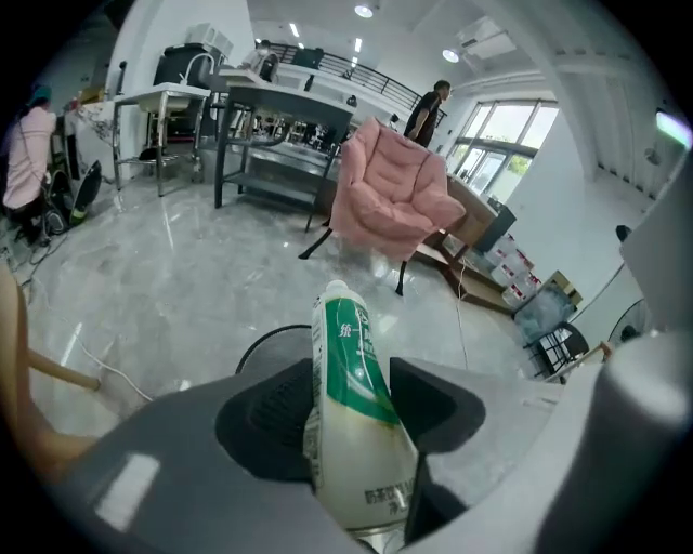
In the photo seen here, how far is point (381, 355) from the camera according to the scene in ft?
2.063

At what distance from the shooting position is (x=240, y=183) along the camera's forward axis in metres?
0.861

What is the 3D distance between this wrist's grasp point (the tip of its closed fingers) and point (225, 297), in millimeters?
626

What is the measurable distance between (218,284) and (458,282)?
5.601ft

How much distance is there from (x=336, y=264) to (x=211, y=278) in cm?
62.1

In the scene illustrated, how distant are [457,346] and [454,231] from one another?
0.873 metres

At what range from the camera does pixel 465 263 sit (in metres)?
1.476

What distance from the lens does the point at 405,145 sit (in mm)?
859

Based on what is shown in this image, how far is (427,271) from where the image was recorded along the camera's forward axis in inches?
55.30

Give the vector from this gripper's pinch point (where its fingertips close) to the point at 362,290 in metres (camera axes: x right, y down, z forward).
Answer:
(0.064, 0.003, 0.753)

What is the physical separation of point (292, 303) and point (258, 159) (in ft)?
3.958

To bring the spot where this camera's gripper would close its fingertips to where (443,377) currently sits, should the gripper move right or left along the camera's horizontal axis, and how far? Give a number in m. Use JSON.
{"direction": "right", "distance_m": 0.036}

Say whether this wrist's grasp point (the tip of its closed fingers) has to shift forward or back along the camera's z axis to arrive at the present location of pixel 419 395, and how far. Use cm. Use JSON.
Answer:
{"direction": "back", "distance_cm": 4.2}

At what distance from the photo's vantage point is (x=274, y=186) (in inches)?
39.75

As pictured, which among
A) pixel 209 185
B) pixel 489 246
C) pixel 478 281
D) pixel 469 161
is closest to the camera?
pixel 209 185

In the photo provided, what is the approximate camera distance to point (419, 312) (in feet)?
3.049

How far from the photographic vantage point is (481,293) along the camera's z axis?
4.526 ft

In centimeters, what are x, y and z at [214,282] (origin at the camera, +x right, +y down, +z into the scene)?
(-52.7, 1.2, 54.0)

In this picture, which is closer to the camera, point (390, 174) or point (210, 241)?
point (210, 241)

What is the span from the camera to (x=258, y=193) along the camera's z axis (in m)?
1.156

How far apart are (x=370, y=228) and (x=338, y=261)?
0.324 meters

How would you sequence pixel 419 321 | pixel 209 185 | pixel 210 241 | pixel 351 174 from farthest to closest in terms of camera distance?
1. pixel 209 185
2. pixel 419 321
3. pixel 210 241
4. pixel 351 174

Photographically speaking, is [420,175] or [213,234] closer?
[213,234]

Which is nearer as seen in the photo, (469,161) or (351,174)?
(351,174)

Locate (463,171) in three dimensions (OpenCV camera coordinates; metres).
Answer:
(3.472, -3.281, 3.789)

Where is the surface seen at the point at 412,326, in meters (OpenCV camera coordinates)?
(0.336, 0.247, 0.821)

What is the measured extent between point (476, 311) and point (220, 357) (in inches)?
71.88
